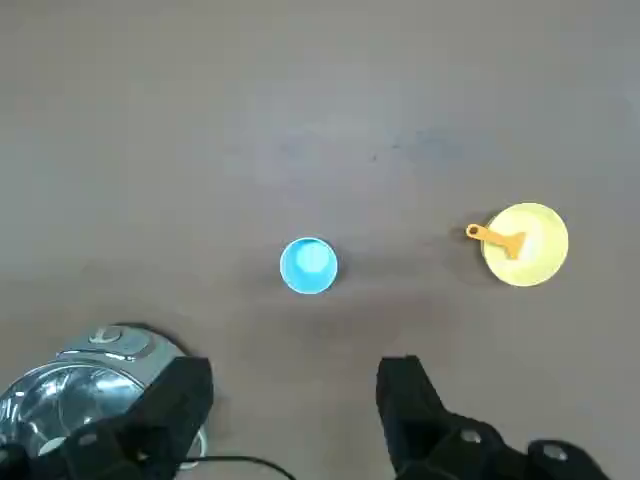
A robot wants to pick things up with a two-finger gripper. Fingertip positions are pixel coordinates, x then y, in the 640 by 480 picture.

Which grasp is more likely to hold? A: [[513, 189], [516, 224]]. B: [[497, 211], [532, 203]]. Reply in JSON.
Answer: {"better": "A", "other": "too_narrow"}

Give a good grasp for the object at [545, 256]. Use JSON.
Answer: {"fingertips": [[499, 285], [517, 231]]}

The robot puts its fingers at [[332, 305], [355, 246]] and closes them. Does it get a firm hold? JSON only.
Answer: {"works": false, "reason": "slips"}

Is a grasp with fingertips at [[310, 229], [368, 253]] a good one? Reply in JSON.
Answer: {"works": false, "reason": "misses"}

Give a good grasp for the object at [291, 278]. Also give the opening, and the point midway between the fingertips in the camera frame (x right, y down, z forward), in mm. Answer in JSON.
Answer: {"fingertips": [[282, 249], [339, 267]], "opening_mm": 90, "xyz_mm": [-18, 22, 586]}

